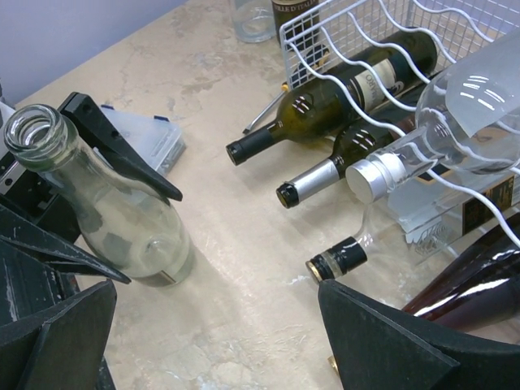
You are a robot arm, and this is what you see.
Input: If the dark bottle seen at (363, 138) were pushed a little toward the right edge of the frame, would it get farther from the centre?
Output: yes
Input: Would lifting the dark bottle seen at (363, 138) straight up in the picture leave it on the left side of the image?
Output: no
